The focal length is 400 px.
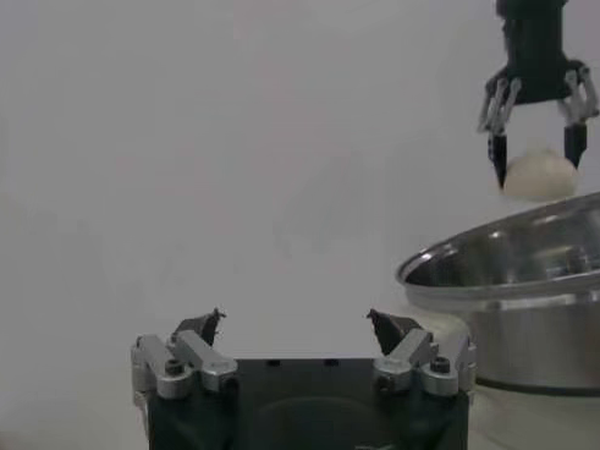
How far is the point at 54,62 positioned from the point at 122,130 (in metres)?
0.14

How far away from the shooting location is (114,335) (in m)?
0.60

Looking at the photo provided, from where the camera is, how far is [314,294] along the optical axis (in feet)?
2.11

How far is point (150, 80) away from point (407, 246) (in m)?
0.48

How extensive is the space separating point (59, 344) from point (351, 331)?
0.45m

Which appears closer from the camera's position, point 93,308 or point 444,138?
point 93,308

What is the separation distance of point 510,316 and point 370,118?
1.496 ft

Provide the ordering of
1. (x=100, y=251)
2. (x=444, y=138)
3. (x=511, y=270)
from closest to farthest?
(x=511, y=270) < (x=100, y=251) < (x=444, y=138)

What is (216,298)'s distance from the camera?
62.1cm

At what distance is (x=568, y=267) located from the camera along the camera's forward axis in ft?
1.47

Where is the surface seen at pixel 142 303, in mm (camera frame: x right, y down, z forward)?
(-243, 121, 604)

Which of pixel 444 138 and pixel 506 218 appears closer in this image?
pixel 506 218

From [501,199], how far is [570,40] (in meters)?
0.28

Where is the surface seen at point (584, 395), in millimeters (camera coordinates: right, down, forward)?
(165, 99, 242)

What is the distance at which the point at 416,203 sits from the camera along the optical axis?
0.66m

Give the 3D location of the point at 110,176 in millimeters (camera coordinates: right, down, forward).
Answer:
(-288, -73, 593)

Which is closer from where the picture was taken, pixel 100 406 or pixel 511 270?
pixel 511 270

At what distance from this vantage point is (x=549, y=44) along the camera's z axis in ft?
1.29

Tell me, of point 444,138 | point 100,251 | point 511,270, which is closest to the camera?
point 511,270

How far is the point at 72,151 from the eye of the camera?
583 mm

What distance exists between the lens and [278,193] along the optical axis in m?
0.63

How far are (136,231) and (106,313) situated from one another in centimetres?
13.3

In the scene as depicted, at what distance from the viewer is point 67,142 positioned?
0.58m
